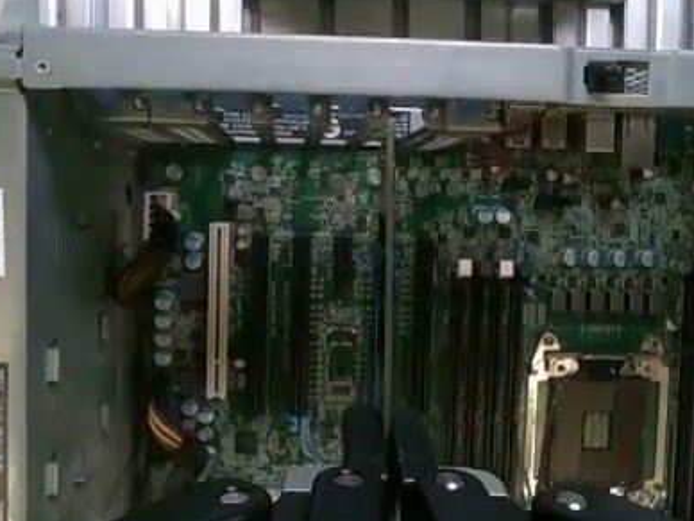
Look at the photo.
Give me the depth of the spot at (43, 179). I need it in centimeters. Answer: ~21.7 centimeters.
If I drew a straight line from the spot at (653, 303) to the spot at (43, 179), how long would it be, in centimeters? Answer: ~30.2 centimeters.
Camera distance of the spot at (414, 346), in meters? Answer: ~0.362 meters.
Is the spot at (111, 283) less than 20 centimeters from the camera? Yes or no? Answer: No.
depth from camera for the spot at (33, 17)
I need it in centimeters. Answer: ~22.4 centimeters.
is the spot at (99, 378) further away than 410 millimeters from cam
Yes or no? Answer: No.
